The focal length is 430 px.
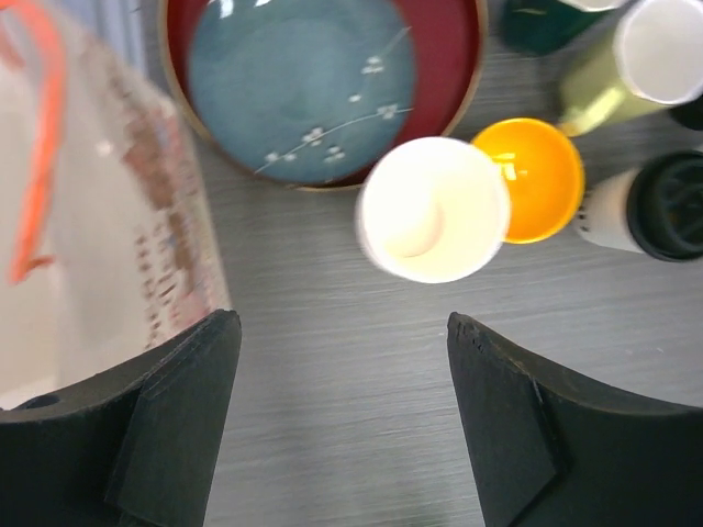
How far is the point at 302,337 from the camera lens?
17.50 inches

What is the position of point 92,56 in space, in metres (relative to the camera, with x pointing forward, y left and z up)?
(0.248, 0.151, 0.122)

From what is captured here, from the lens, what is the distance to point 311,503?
45.5cm

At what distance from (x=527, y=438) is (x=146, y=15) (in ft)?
1.662

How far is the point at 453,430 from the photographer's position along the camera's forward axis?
0.455m

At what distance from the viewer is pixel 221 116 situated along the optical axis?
405 millimetres

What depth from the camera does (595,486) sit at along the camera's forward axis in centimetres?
6.3

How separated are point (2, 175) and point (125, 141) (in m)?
0.090

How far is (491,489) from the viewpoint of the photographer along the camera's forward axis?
10.4 centimetres

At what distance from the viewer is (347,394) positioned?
44.9 cm

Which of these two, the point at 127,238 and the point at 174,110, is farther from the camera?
the point at 174,110

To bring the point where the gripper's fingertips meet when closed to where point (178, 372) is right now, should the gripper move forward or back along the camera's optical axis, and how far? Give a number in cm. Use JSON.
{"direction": "back", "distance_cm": 5.6}

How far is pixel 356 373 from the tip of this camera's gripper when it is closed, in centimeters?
31.3

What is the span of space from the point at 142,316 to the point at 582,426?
239mm

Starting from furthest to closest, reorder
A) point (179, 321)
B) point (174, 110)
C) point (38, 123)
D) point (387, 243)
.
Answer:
point (174, 110)
point (387, 243)
point (179, 321)
point (38, 123)

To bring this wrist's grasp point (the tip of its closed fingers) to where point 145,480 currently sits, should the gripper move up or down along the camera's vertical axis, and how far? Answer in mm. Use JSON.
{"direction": "down", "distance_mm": 22}

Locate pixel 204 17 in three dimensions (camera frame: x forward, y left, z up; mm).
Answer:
(399, 138, 233)

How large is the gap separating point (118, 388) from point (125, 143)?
230mm

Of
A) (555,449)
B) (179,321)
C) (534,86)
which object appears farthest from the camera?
(534,86)

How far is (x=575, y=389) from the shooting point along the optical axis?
0.263ft

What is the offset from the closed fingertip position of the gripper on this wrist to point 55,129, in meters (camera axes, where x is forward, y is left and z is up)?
(0.044, 0.132, 0.080)

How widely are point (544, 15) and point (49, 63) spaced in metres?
0.363

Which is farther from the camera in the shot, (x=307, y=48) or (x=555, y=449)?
(x=307, y=48)

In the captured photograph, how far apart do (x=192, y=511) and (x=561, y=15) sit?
1.367 feet

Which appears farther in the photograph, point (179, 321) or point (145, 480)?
point (179, 321)

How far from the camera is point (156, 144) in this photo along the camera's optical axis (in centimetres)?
31.8

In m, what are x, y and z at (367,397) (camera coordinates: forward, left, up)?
(0.450, -0.016, -0.138)
